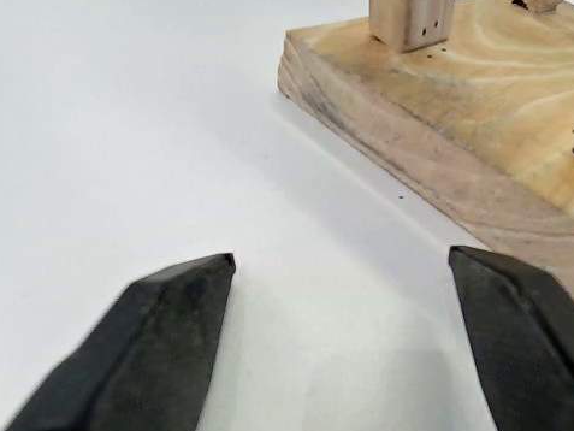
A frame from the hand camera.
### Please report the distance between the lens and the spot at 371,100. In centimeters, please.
14.3

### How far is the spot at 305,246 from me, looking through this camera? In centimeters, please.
12.0

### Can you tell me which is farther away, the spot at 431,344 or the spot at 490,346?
spot at 431,344

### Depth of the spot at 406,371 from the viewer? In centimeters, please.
9.3

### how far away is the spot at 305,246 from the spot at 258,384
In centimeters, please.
4.6

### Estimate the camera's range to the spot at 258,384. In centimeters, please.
9.0

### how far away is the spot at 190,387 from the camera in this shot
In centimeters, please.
7.2

